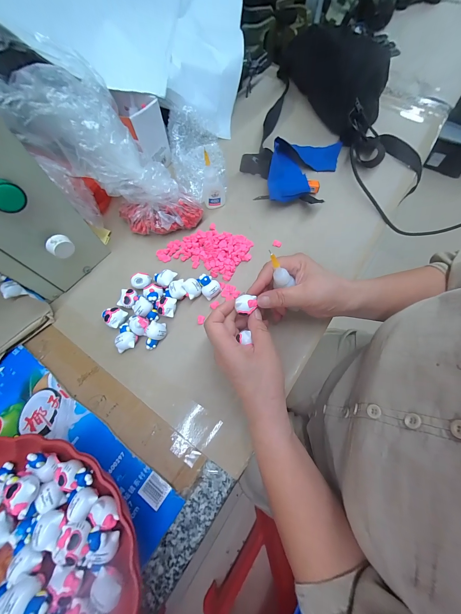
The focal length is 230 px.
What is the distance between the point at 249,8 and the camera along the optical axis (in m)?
0.524

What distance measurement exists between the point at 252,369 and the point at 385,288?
7.95 inches

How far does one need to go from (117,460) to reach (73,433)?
0.060 m

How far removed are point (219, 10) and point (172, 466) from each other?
2.676 feet

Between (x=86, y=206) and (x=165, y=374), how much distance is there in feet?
0.851

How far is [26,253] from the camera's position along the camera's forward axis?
263mm

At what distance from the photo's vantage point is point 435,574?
130 mm

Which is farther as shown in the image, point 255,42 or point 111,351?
point 255,42

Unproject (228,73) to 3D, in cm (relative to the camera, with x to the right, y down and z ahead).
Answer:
(-0.4, -43.5, 43.2)

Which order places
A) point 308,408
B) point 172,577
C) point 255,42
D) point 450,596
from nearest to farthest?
point 450,596 < point 172,577 < point 308,408 < point 255,42

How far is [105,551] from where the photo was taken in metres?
0.198

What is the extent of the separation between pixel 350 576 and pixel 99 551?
0.208 metres

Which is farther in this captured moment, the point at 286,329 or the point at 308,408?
the point at 308,408

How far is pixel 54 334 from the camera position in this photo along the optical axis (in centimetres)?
30.9

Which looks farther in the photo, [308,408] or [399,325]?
[308,408]

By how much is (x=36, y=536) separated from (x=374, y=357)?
0.348 metres

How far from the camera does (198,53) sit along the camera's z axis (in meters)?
0.423

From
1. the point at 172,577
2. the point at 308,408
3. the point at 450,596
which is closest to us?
the point at 450,596

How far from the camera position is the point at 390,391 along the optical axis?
8.23 inches

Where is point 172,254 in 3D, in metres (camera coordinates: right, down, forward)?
(-0.089, -0.080, 0.353)

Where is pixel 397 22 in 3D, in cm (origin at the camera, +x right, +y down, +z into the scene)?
(53.1, -90.6, 74.0)

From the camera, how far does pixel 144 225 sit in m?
0.352

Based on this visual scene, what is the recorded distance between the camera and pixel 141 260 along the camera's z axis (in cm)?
35.8
